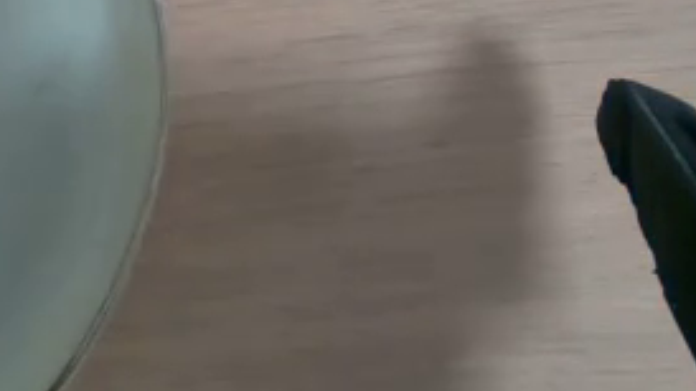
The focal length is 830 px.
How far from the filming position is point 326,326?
0.488 ft

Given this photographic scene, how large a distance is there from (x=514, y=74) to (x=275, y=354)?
2.65 inches

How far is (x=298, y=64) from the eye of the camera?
15.6cm

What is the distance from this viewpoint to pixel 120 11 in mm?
143

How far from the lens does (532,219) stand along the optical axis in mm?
154

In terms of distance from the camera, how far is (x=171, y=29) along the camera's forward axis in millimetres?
155

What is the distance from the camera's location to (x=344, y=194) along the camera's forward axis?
153mm

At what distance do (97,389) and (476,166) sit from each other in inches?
3.07

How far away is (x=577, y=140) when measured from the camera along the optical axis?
6.18 inches

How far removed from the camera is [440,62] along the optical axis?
158 mm

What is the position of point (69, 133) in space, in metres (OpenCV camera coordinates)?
(-0.051, -0.011, 0.146)

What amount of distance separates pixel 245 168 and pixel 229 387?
39 mm

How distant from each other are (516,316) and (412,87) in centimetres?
4.4

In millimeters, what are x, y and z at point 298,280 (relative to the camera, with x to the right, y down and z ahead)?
(-9, 15, 150)

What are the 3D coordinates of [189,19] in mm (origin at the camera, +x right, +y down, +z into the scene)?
(-31, -34, 155)

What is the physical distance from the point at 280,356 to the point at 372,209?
31 millimetres

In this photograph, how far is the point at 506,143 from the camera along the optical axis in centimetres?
15.6

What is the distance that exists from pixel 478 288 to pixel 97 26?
8.2cm
